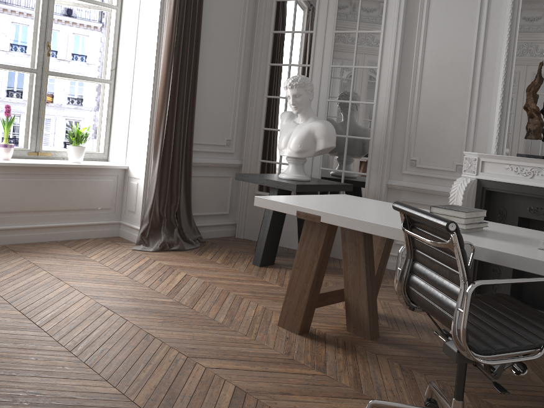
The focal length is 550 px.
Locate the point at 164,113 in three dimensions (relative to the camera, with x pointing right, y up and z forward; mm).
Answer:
(-976, 820, 4940)

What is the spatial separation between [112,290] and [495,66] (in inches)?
139

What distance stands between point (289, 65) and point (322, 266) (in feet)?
9.35

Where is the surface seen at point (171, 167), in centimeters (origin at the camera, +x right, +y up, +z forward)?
(-93, 34, 513)

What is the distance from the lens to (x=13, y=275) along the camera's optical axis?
3.85 m

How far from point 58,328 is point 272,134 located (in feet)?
10.3

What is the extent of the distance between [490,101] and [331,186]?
1.53 m

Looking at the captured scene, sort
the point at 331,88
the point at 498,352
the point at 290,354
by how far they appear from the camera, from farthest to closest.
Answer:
1. the point at 331,88
2. the point at 290,354
3. the point at 498,352

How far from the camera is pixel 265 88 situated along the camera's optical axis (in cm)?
558

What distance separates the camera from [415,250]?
2235 millimetres

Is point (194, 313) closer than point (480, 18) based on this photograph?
Yes

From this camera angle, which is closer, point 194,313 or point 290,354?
point 290,354

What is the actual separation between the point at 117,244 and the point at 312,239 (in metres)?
2.52

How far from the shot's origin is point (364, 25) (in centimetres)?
503

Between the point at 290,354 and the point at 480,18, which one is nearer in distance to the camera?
the point at 290,354

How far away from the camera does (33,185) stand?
4732mm

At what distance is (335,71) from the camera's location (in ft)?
17.1

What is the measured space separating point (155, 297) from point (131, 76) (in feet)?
8.06

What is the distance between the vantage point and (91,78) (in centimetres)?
523

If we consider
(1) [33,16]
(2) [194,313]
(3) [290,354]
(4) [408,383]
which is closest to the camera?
(4) [408,383]

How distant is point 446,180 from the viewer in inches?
190

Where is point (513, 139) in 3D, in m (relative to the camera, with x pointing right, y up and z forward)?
(1.97, 0.52, 4.43)

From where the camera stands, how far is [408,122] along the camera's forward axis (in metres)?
4.94
